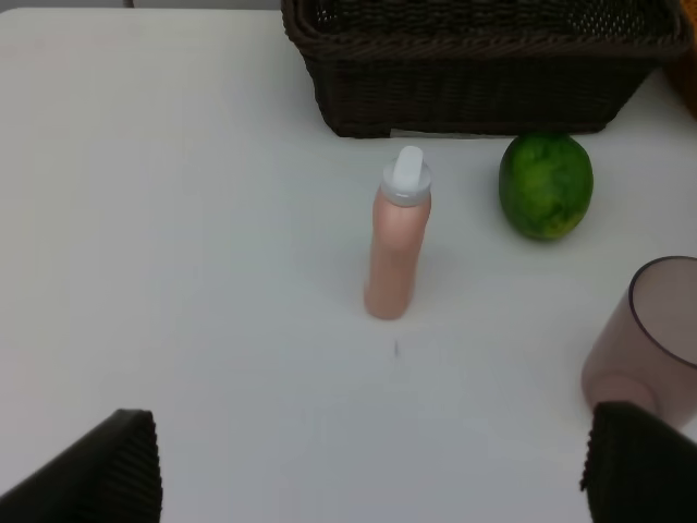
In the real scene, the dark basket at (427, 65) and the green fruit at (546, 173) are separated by 4 inches, point to point.
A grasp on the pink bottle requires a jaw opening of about 1 inch.
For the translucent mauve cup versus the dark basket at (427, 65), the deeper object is the dark basket.
